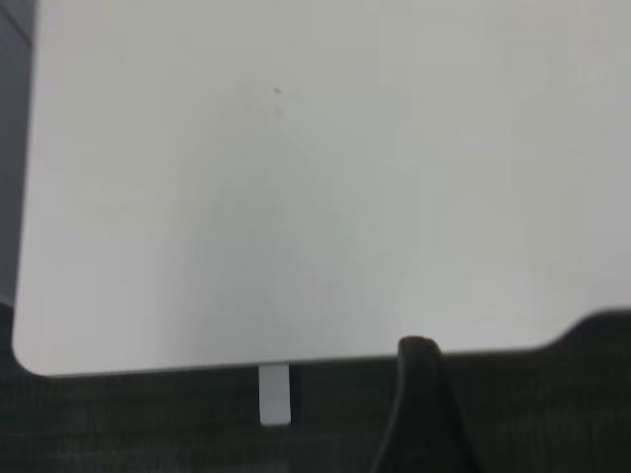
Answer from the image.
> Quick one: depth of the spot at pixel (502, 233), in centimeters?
47.9 cm.
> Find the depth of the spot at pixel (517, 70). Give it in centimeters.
52.5 cm.
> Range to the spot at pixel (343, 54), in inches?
21.2 in.
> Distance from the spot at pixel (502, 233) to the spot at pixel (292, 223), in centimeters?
16.7 cm.
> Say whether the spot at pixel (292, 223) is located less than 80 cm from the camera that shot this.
Yes.
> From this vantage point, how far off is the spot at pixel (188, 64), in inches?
21.3 in.
